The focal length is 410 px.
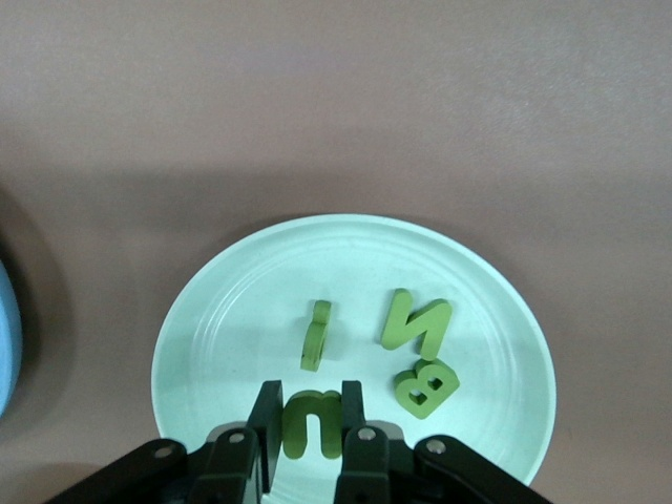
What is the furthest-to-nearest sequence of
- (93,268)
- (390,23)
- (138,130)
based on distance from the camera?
(93,268) → (138,130) → (390,23)

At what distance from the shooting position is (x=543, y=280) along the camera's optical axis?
0.206m

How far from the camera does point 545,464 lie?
23.3 cm

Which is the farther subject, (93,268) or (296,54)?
(93,268)

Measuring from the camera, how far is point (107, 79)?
0.646 feet

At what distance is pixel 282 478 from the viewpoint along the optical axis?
0.789 feet

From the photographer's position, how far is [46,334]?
0.773ft

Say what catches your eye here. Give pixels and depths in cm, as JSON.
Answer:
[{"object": "green plate", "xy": [494, 295], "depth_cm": 19.2}]

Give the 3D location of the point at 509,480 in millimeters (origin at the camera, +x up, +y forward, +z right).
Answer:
(-53, 95, 40)

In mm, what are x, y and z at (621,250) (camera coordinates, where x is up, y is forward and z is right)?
(2, 199, 140)

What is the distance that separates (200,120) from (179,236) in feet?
0.200

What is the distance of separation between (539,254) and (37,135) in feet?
0.861

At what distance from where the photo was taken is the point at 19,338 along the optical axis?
0.721 feet

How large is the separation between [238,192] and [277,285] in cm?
5.1

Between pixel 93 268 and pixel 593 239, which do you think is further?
pixel 93 268

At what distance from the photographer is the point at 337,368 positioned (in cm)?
22.1

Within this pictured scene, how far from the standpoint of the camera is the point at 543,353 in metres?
0.185

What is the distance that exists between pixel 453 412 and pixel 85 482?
0.179 metres
